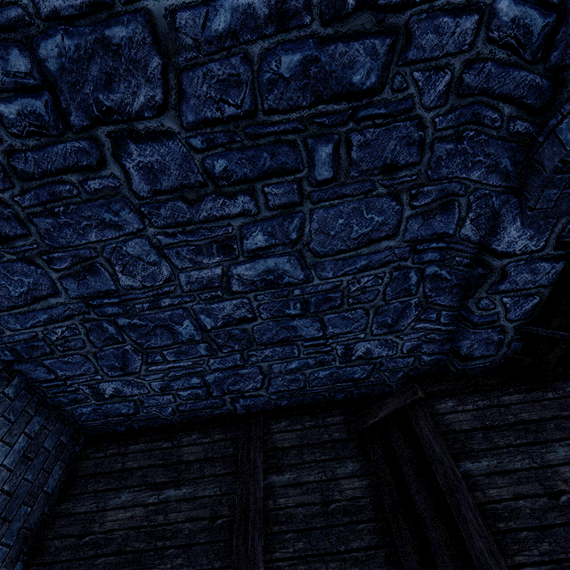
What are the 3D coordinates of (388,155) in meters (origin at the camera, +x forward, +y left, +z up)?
(2.38, -0.87, 1.08)

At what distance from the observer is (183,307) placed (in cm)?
316

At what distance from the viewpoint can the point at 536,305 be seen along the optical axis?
3.19 metres

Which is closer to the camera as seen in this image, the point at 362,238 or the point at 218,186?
the point at 218,186

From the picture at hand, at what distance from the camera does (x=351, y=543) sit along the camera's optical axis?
3084 mm

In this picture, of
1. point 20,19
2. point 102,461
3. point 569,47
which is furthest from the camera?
point 102,461

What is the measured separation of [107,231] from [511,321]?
4.41 m

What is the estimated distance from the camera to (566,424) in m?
3.26

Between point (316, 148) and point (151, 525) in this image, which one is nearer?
point (316, 148)

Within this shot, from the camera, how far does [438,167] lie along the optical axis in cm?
246

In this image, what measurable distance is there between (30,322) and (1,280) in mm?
558

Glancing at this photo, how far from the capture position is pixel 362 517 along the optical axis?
3.25 metres

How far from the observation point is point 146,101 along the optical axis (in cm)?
205

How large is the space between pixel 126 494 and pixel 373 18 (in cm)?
560

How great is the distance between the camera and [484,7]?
1.88m

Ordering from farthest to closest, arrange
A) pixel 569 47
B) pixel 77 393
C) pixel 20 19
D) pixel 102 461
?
pixel 102 461 → pixel 77 393 → pixel 569 47 → pixel 20 19

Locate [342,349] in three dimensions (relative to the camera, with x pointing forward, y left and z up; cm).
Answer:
(374, -75, -85)

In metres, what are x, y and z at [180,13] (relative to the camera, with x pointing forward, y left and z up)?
(1.80, 0.66, 1.71)

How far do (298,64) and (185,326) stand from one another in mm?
2725

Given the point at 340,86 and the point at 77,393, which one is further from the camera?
the point at 77,393

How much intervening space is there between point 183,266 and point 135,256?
17.4 inches

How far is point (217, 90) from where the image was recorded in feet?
6.70

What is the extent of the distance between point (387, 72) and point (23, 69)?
2.49 metres
